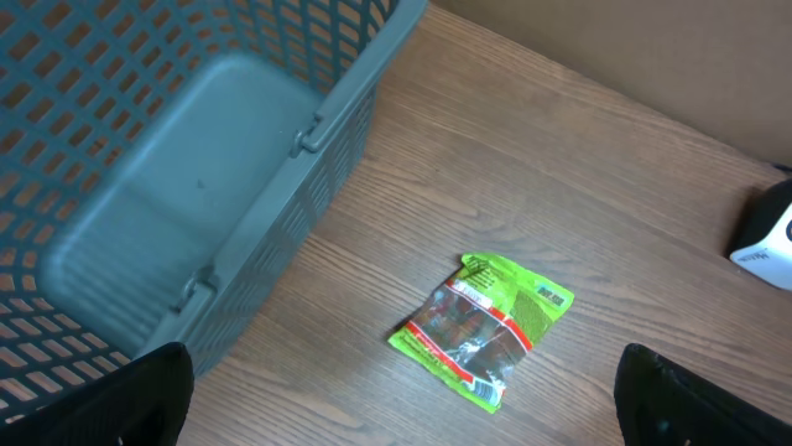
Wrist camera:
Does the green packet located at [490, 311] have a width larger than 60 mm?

yes

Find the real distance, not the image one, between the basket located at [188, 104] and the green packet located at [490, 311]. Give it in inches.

about 17.7 in

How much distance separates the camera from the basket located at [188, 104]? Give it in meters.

about 0.509 m

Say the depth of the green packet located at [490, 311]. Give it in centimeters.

about 44.3 cm

